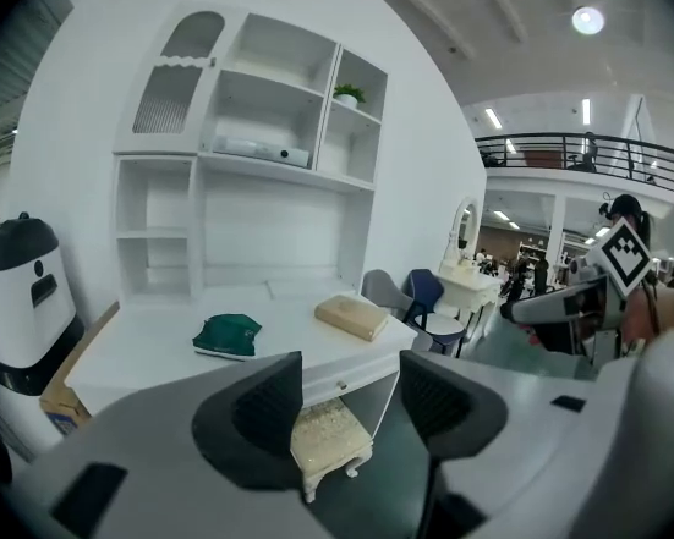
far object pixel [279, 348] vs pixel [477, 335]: pixel [477, 335]
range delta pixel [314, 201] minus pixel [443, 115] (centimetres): -21.4
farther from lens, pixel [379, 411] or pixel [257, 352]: pixel [379, 411]
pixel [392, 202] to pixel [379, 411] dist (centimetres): 121.0
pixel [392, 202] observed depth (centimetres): 114.3
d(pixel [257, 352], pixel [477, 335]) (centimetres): 274.1
